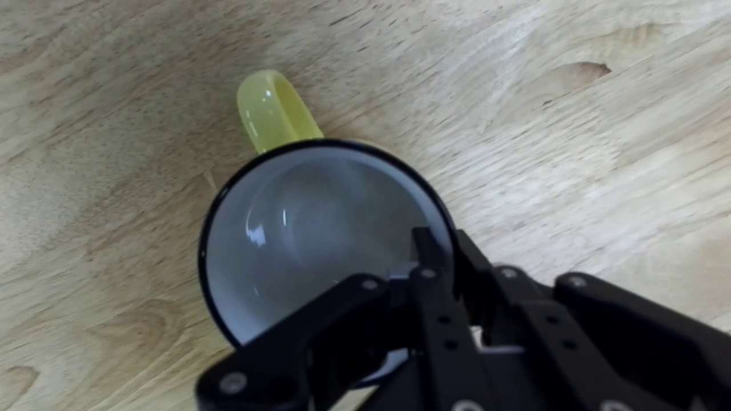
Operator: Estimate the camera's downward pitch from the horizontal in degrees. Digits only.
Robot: 83
